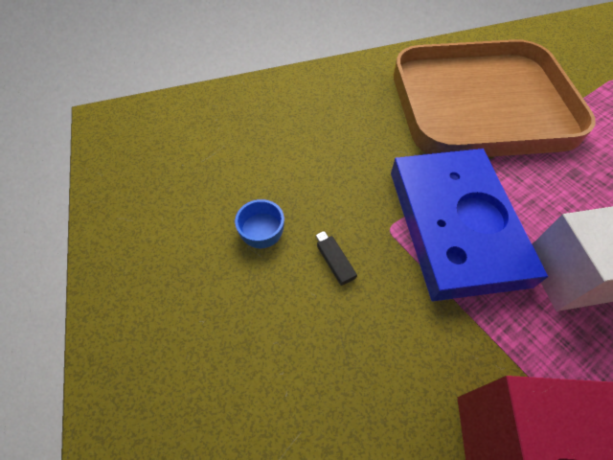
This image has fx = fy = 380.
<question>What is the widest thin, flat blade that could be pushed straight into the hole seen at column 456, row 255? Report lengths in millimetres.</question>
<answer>14</answer>
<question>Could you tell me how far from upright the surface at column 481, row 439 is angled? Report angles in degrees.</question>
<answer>0</answer>
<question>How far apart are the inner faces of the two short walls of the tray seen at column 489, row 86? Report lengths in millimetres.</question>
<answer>153</answer>
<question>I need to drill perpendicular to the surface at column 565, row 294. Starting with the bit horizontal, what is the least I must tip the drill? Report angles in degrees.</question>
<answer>0</answer>
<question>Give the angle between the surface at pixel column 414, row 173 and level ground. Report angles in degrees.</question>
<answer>0</answer>
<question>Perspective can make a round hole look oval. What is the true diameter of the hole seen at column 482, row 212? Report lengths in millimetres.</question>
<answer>38</answer>
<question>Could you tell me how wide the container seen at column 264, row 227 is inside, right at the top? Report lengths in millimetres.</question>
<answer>33</answer>
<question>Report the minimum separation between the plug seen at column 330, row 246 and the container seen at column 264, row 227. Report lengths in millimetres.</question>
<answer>25</answer>
